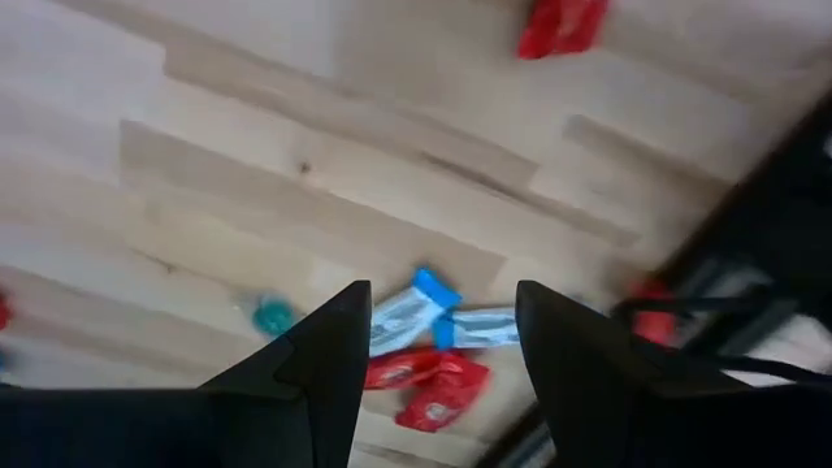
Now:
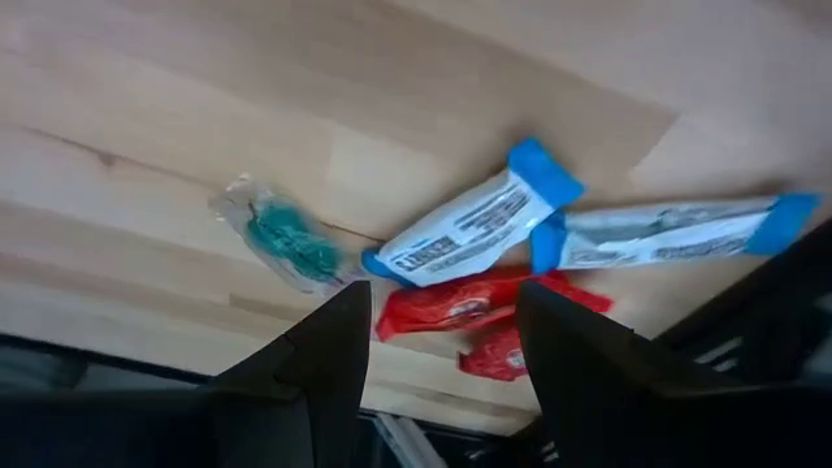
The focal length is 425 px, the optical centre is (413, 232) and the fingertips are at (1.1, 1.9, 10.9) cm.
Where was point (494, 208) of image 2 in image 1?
[407, 308]
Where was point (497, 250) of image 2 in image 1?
[411, 334]
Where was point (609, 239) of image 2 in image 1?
[479, 328]
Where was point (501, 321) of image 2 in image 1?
[420, 383]
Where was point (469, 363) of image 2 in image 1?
[401, 418]
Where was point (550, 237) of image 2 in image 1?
[445, 326]
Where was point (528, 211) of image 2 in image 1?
[428, 310]
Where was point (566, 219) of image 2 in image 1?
[452, 315]
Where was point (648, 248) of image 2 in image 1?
[502, 335]
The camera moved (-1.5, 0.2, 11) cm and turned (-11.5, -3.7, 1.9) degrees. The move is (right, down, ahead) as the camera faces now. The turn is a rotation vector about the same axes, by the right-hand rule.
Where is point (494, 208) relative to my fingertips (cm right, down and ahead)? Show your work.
Same point in image 1: (407, 308)
Lens distortion: small
Without the rotation = (407, 308) rotated by (11.5, 3.7, -1.9) degrees = (436, 222)
Parallax in x = 436 - 494 = -58 px
Pixels from centre = 436 - 413 = 23 px
Depth = (focal length * move right - pixels from centre * move ahead) / parallax = (425 * (-1.5) - 23 * 11) / (-58) = (-637.5 - 253) / (-58) = -890.5 / (-58) = 15.4 cm
Right of the camera = (x - centre x) * depth / focal length = (494 - 413) * 15.4 / 425 = 2.9 cm
Down from the camera = (y - centre y) * depth / focal length = (208 - 232) * 15.4 / 425 = -0.9 cm
Offset = (right, down, depth) - fingertips = (2.9, -0.9, 15.4) - (1.1, 1.9, 10.9) = (1.8, -2.8, 4.5) cm
Between the fingers? no
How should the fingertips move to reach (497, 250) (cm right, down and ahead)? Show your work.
Same point in image 1: (411, 334)
Lens distortion: small
Without the rotation = (411, 334) rotated by (11.5, 3.7, -1.9) degrees = (440, 246)
Parallax in x = 440 - 497 = -57 px
Pixels from centre = 440 - 413 = 27 px
Depth = (focal length * move right - pixels from centre * move ahead) / parallax = (425 * (-1.5) - 27 * 11) / (-57) = (-637.5 - 297) / (-57) = -934.5 / (-57) = 16.4 cm
Right of the camera = (x - centre x) * depth / focal length = (497 - 413) * 16.4 / 425 = 3.2 cm
Down from the camera = (y - centre y) * depth / focal length = (250 - 232) * 16.4 / 425 = 0.7 cm
Offset = (right, down, depth) - fingertips = (3.2, 0.7, 16.4) - (1.1, 1.9, 10.9) = (2.1, -1.2, 5.5) cm
Between the fingers? no
